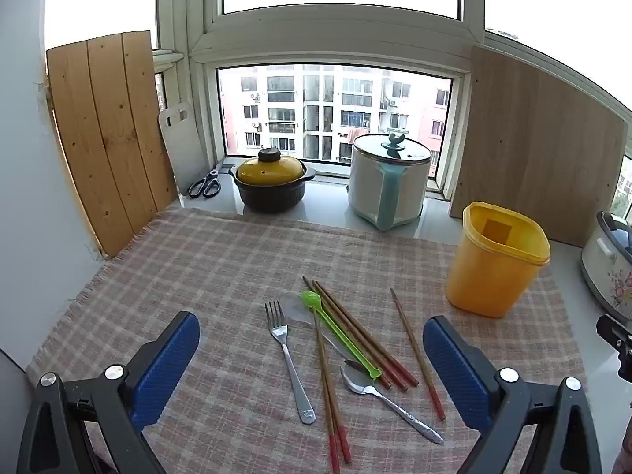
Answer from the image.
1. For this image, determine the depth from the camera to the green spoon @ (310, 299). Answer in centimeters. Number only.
39.3
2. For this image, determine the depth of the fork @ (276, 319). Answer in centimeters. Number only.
37.2
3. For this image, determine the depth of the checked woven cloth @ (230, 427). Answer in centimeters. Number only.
24.8
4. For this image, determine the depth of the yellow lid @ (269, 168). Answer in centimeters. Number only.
55.1
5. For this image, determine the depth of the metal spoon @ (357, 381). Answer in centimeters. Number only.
28.9
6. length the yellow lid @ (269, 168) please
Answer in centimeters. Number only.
14.1
